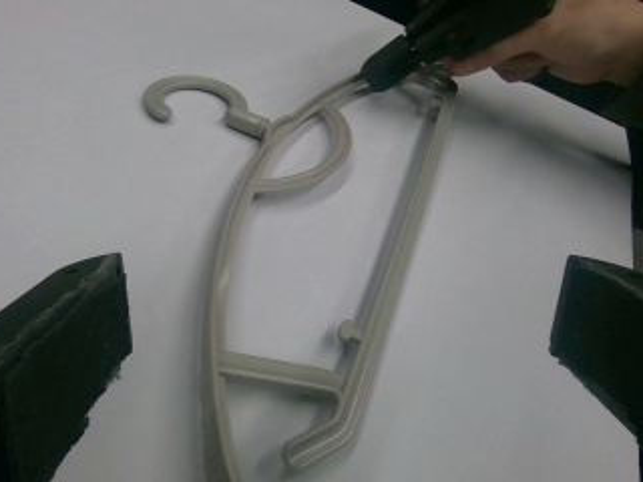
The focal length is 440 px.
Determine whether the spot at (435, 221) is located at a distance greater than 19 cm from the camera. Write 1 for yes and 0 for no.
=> 1
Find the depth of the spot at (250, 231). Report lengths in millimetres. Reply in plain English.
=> From the viewpoint of this photo, the spot at (250, 231) is 232 mm away.
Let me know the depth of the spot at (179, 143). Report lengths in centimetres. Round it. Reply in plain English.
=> The camera sees the spot at (179, 143) at a depth of 27 cm.
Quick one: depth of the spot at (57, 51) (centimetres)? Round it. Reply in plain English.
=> From the viewpoint of this photo, the spot at (57, 51) is 30 cm away.
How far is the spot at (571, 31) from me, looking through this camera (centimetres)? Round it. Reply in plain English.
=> In camera coordinates, the spot at (571, 31) has a depth of 30 cm.
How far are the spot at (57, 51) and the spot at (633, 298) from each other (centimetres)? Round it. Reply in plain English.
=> The real-world distance between the spot at (57, 51) and the spot at (633, 298) is approximately 36 cm.
